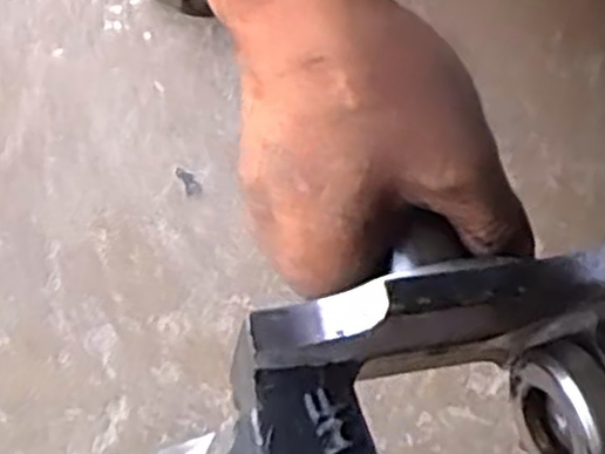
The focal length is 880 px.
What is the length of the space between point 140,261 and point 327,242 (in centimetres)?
21.4

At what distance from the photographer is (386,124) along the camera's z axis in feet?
0.81

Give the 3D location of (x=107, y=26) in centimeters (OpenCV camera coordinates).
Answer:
(-10.7, -11.1, 47.3)

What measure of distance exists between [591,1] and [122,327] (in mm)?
304

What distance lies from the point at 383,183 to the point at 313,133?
2.5 cm

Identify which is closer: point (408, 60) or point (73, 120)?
point (408, 60)

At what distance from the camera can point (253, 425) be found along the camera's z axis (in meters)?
0.25

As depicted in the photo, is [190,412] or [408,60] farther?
[190,412]

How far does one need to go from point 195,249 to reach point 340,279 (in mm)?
196

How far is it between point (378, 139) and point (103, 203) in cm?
24.6

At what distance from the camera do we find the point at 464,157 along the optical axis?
0.25m

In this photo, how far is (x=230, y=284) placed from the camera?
0.45 meters

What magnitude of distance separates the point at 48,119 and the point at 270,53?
0.25 m

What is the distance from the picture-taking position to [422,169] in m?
0.25

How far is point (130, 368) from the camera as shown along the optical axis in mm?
446

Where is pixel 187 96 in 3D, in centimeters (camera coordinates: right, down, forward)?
(-6.1, -7.0, 46.3)

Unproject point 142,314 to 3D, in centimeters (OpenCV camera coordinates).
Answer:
(-8.1, 4.3, 45.0)

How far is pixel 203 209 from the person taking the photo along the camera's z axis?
1.497 feet

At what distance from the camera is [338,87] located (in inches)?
9.68

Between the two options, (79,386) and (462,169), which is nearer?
(462,169)

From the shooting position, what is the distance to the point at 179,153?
1.513ft
